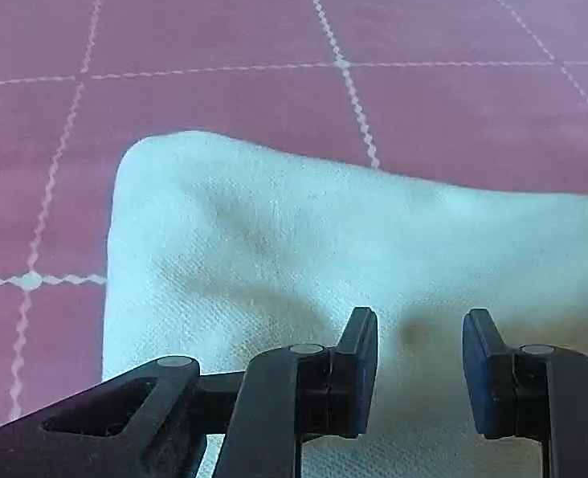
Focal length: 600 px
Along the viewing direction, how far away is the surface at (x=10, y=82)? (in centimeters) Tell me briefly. Relative to the camera, the surface at (x=10, y=82) sits at a depth of 30.6 cm.
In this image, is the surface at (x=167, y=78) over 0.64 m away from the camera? no
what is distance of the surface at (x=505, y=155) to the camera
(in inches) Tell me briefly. Looking through the camera, the surface at (x=505, y=155) is about 11.8 in away.
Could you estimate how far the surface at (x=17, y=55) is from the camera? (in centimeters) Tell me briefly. From the viewpoint of this photo, the surface at (x=17, y=55) is 32.6 cm away.
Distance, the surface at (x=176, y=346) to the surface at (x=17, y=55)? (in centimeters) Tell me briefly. Measured in 3D, the distance from the surface at (x=176, y=346) to the surface at (x=17, y=55) is 25.2 cm.
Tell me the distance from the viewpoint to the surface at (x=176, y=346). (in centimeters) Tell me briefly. The distance between the lens and the surface at (x=176, y=346) is 16.5 cm.
